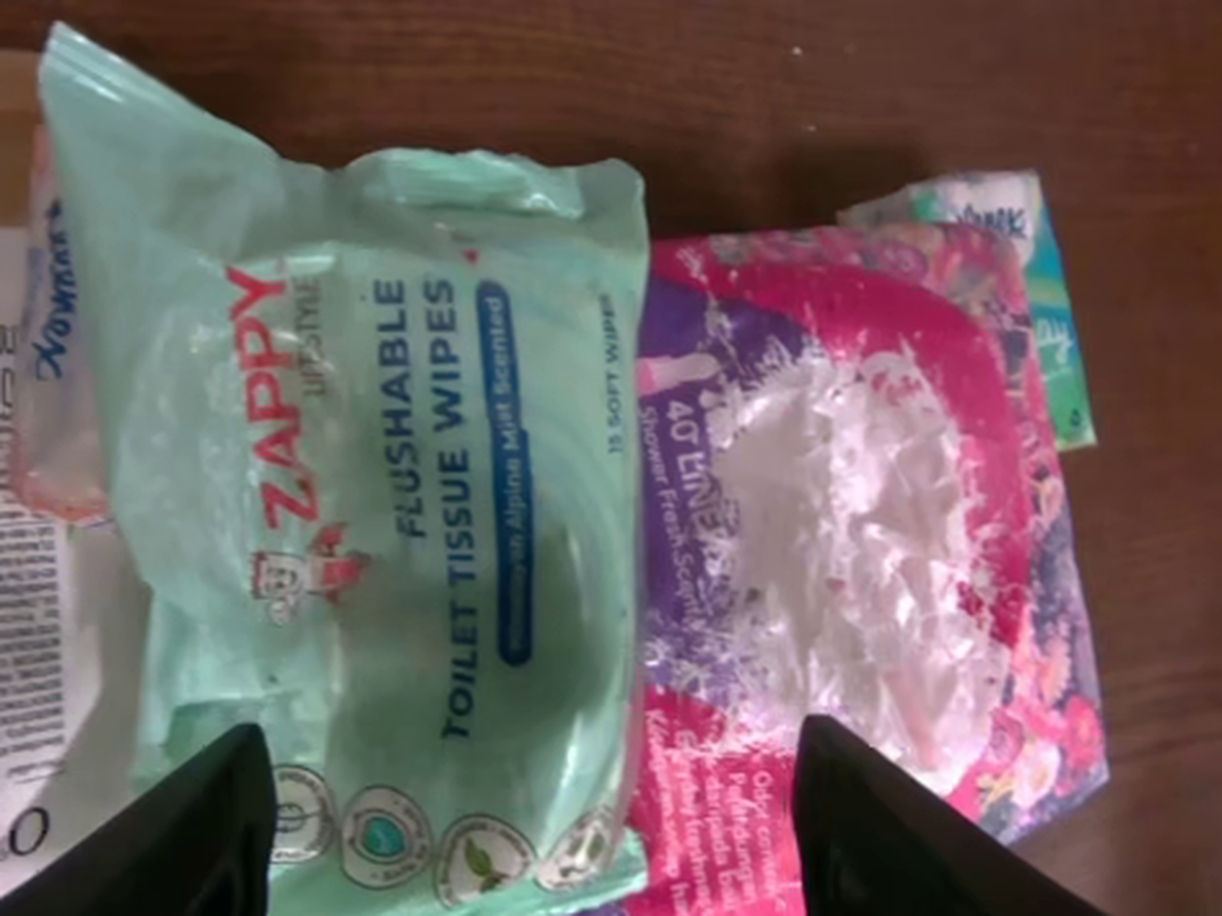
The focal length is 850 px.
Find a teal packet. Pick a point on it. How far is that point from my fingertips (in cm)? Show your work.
Where the fingertips would meet: pixel (530, 767), depth ≈ 9.5 cm
Teal packet: pixel (361, 323), depth ≈ 9.7 cm
Ahead = object depth - fingertip depth = 9.7 - 9.5 = 0.2 cm
Right of the fingertips ≈ -2.0 cm
Down from the fingertips ≈ -5.1 cm
Straight-line distance = √(ahead² + right² + down²) = √(0.2² + (-2.0)² + (-5.1)²) = 5.5 cm
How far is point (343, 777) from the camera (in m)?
0.106
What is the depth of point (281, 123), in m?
0.179
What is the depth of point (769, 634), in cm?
14.1
